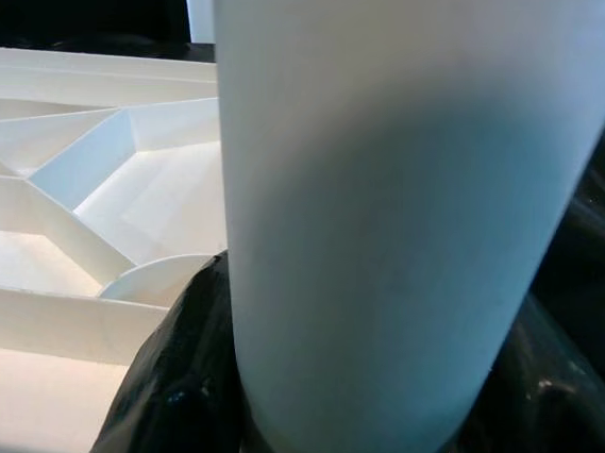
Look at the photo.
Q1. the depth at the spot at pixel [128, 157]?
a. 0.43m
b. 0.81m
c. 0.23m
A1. c.

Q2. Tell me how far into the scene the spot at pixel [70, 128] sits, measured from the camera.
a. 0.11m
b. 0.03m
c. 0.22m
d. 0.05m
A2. c.

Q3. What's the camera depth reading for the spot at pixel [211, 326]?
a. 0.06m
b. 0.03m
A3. a.

